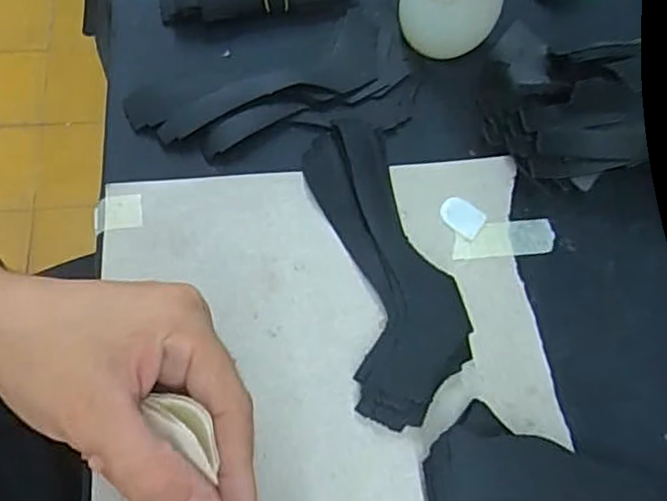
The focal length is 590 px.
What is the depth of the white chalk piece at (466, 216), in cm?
40.3
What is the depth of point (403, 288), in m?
0.370
